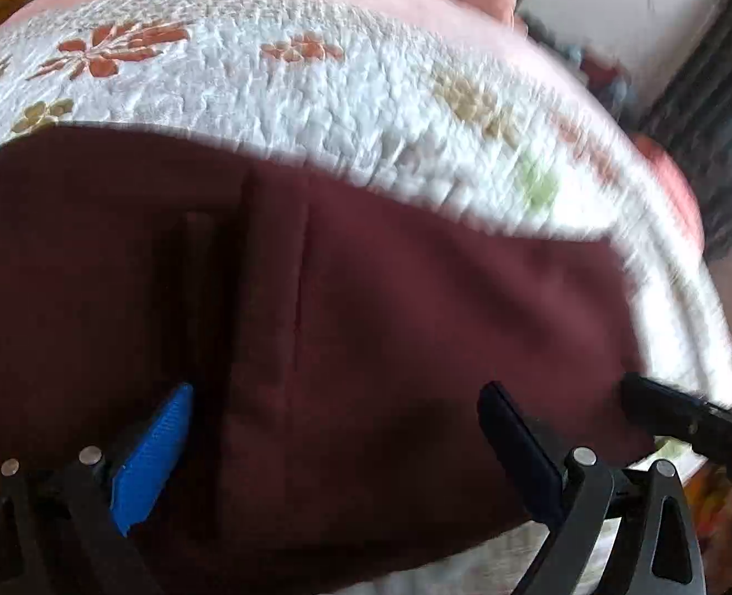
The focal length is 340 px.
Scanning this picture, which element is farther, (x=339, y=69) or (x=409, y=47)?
(x=409, y=47)

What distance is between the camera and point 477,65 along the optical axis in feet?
1.244

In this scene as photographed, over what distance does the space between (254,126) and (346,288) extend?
0.134m

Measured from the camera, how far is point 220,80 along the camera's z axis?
19.0 centimetres

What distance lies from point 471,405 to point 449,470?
0.083ft

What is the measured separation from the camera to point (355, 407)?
4.22 inches

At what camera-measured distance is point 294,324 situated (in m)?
0.105

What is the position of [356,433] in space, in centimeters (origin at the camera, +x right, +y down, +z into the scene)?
(-0.3, 4.5, 10.5)

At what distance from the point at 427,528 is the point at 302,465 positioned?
50 millimetres

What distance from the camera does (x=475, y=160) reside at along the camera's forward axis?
9.52 inches

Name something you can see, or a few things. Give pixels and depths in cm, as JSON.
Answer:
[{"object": "maroon pants", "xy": [337, 328], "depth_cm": 11.0}]

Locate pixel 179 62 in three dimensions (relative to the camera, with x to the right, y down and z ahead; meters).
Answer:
(-0.143, -0.186, 0.190)

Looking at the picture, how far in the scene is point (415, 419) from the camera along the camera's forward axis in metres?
0.112

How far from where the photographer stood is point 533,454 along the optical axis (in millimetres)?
75

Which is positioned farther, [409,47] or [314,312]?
[409,47]

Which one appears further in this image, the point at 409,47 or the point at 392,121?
the point at 409,47

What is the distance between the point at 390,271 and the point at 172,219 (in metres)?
0.089

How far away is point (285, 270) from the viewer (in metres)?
0.104
